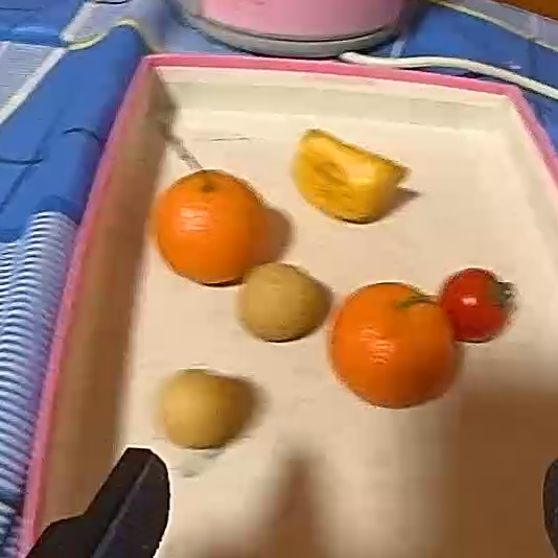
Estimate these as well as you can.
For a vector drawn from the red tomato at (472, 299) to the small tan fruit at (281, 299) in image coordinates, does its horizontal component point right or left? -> left
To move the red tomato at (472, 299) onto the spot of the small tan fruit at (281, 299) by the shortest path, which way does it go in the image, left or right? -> left
